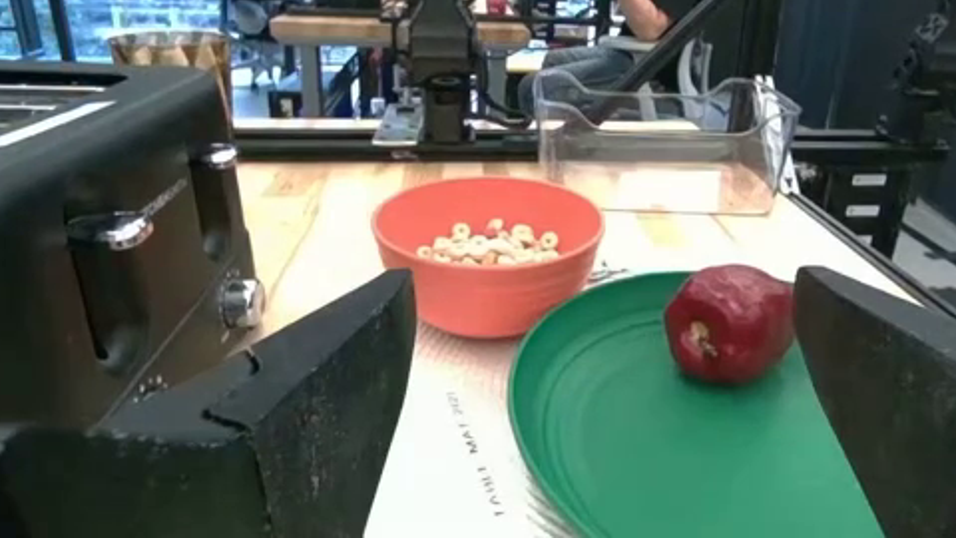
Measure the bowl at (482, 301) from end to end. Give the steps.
Real span ≈ 12.5 cm
Edge pixels: (381, 258), (594, 258)
Span in pixels = 594 − 381 = 213 px
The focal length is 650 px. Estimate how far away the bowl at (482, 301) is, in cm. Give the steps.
Depth = focal length × real span ÷ span in pixels = 650 × 12.5 ÷ 213 = 38.1 cm
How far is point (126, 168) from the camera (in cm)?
26.9
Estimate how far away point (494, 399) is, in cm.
36.1
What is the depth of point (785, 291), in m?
0.362
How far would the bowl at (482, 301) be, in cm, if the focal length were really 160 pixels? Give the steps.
Depth = focal length × real span ÷ span in pixels = 160 × 12.5 ÷ 213 = 9.4 cm
